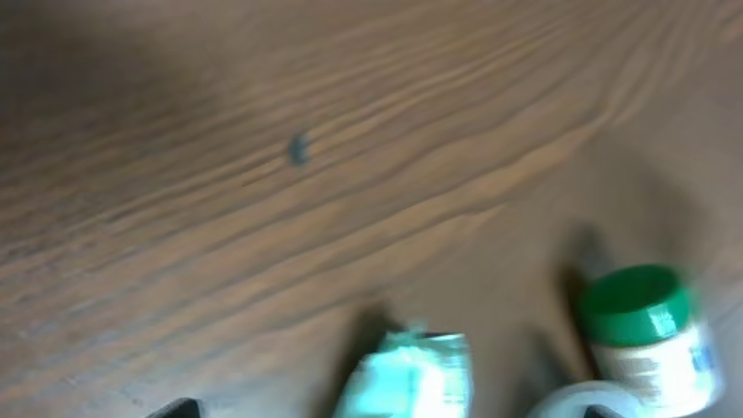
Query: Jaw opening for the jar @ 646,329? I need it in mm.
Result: 67 mm.
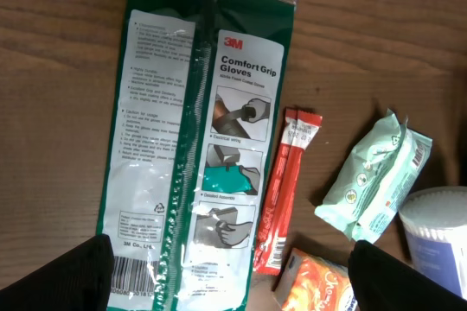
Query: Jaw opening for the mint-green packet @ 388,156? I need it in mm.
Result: 69 mm.
